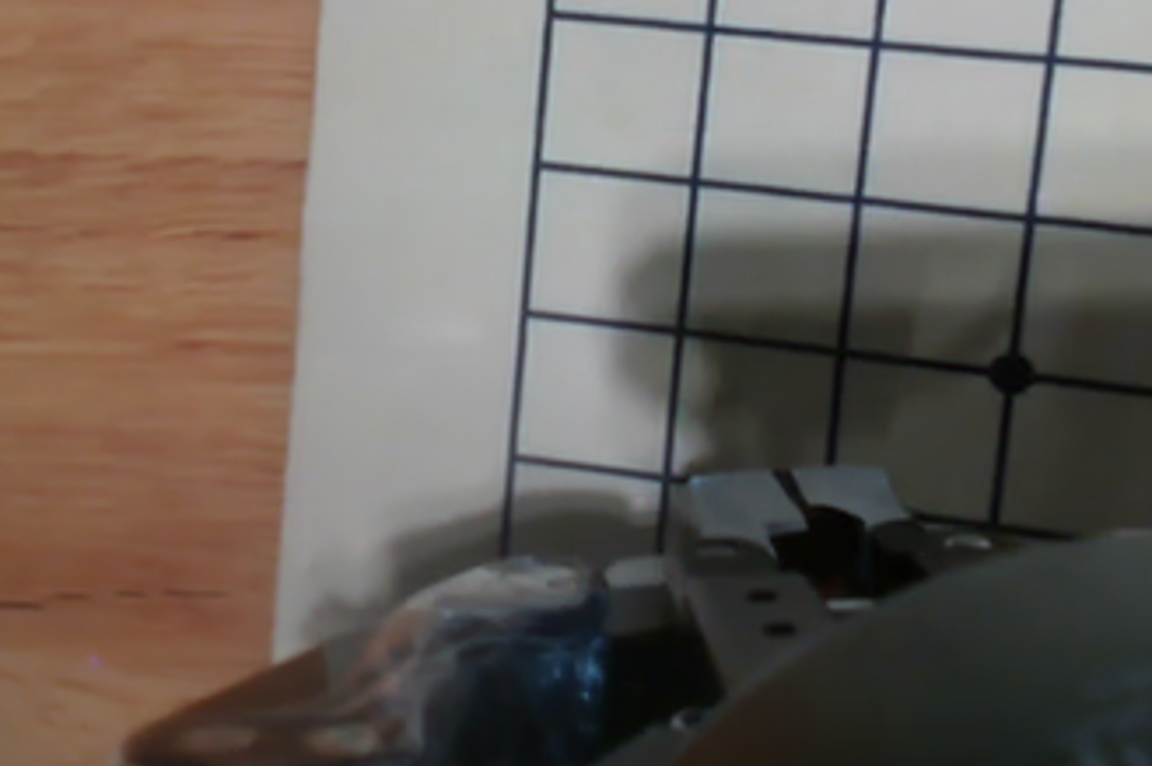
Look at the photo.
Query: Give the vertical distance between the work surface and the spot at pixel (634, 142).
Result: about 0.0 cm
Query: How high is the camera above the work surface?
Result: about 23.4 cm
